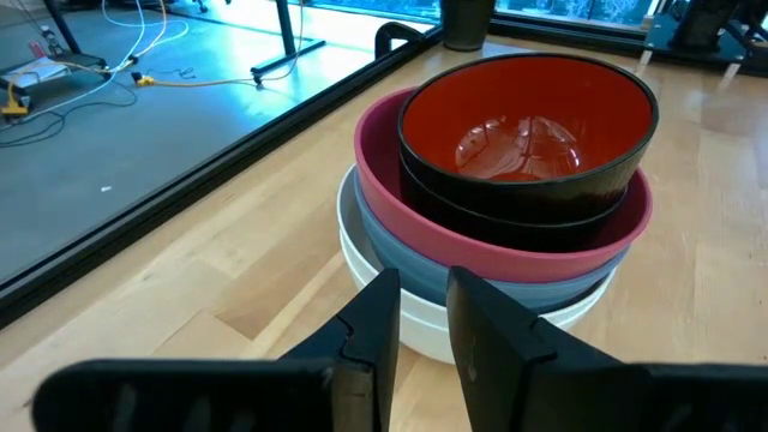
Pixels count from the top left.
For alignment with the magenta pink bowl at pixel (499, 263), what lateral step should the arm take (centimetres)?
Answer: right 3.3
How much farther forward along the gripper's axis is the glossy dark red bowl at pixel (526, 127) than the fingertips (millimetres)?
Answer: 145
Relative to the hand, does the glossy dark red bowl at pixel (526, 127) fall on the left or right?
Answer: right
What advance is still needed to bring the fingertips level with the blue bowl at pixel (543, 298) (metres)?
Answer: 0.047
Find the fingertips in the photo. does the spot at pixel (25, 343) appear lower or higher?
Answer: lower
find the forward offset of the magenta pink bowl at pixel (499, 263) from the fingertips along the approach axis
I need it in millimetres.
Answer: 40
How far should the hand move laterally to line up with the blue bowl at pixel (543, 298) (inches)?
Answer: right 2.2
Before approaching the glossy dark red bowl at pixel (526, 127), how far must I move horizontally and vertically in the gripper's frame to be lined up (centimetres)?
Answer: right 7.4, up 2.8
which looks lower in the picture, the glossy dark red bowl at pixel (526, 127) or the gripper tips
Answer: the gripper tips
